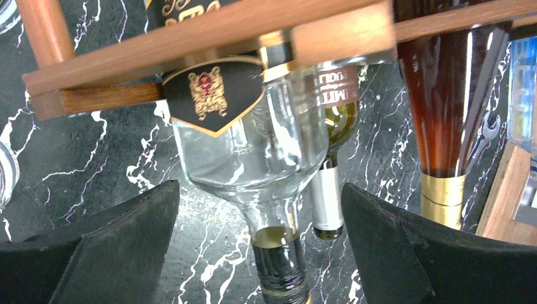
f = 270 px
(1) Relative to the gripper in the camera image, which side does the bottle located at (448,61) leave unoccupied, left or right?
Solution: left
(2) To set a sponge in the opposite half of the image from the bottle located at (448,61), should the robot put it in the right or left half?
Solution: left
